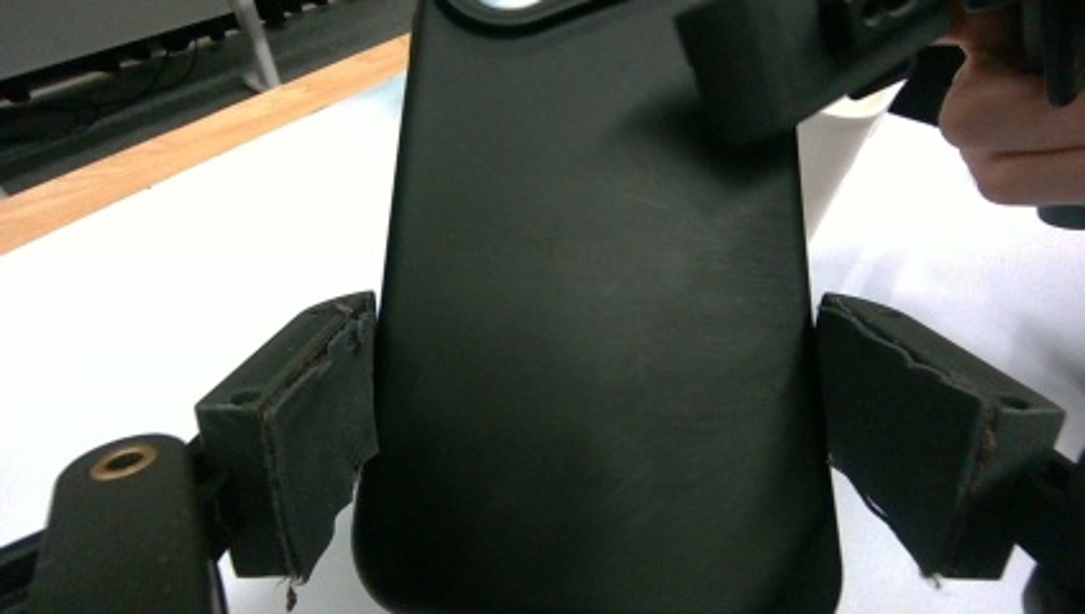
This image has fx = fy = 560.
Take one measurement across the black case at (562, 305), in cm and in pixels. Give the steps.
Physical size ≈ 7.8 cm
Opposite edges: (381, 304), (808, 307)
Apparent size = √((808 − 381)² + (307 − 304)²) = 427 px
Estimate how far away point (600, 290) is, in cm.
10.0
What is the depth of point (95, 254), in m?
0.307
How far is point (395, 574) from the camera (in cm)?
9.2
